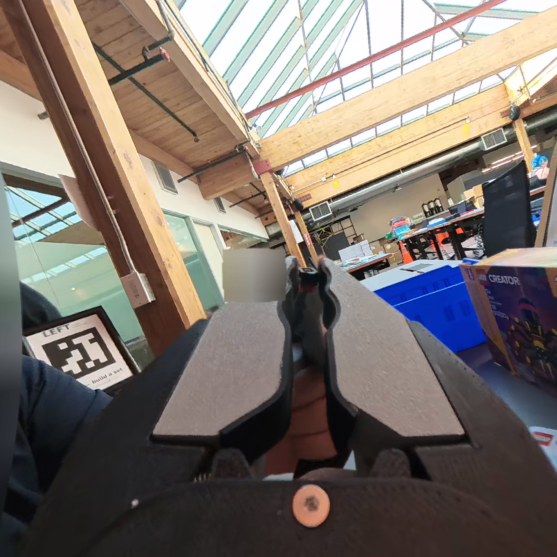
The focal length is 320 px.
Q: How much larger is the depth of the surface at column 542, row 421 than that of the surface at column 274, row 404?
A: 185 millimetres
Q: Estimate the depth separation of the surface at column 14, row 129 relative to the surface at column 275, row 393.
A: 2675 millimetres
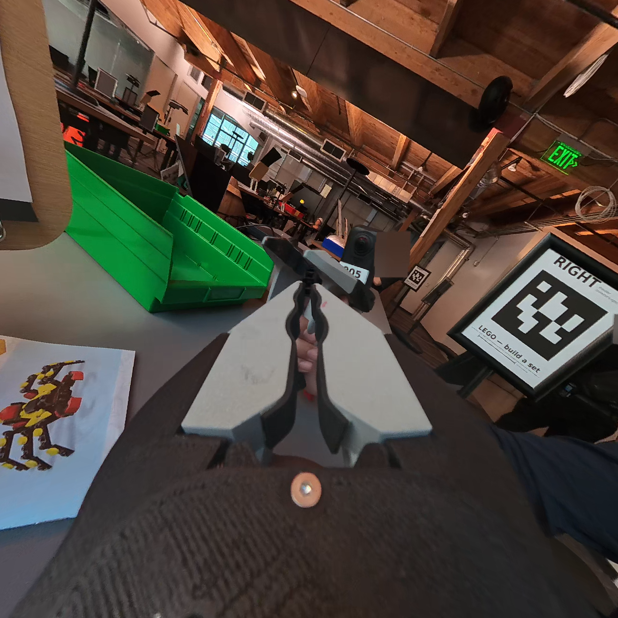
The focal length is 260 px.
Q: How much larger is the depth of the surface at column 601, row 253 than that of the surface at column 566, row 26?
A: 1802 millimetres
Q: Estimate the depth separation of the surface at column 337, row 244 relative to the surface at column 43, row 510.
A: 2641 millimetres
